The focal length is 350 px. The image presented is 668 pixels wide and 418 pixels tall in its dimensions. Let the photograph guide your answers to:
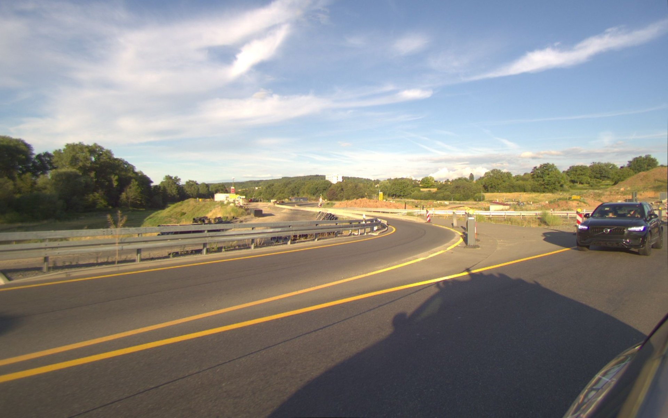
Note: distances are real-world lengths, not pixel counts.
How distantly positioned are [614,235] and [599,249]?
1347 millimetres

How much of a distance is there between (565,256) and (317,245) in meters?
8.47

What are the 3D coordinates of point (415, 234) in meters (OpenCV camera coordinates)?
(5.26, 1.72, 21.06)

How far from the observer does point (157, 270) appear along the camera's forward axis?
828 centimetres

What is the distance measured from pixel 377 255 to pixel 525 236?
38.8 ft

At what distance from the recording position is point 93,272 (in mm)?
7834

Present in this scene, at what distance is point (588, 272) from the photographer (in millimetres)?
8208

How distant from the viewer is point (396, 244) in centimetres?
1471

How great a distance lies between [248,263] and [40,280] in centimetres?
433

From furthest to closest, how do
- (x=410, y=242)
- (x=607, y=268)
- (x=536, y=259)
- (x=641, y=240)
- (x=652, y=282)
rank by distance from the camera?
(x=410, y=242)
(x=641, y=240)
(x=536, y=259)
(x=607, y=268)
(x=652, y=282)

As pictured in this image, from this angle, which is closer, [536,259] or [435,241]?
[536,259]

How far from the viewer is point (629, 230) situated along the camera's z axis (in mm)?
11022

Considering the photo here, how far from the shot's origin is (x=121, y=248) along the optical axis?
8.78m

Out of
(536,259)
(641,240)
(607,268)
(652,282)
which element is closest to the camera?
(652,282)

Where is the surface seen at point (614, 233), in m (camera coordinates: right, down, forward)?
(9.29, 0.90, 11.28)

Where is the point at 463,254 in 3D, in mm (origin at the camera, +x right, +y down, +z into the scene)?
(4392, 1556, 11338)

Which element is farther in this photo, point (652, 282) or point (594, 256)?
point (594, 256)

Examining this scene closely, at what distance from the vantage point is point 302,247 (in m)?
13.3

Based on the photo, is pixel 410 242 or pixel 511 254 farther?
pixel 410 242

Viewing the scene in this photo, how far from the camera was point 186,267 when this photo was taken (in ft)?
28.4

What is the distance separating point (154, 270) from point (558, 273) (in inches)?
372

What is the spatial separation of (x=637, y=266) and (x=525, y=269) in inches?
123

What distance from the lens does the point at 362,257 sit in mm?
10604
